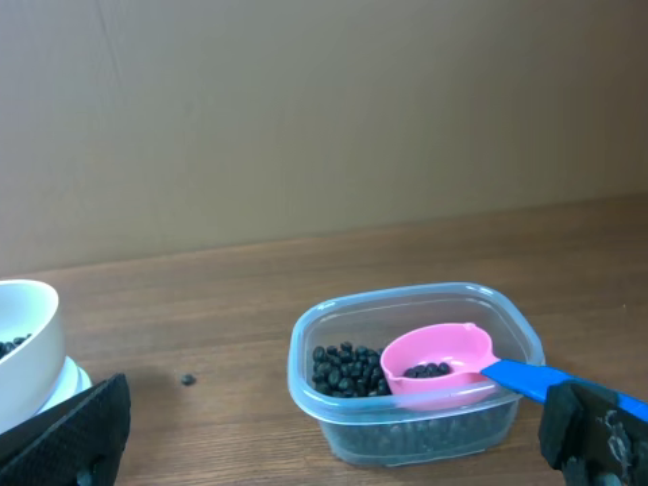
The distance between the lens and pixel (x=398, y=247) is 567mm.
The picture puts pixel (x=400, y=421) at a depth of 242mm.
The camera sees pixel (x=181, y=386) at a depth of 385mm.
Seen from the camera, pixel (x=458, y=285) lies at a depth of 334mm.
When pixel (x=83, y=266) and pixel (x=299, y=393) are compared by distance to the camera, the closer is pixel (x=299, y=393).
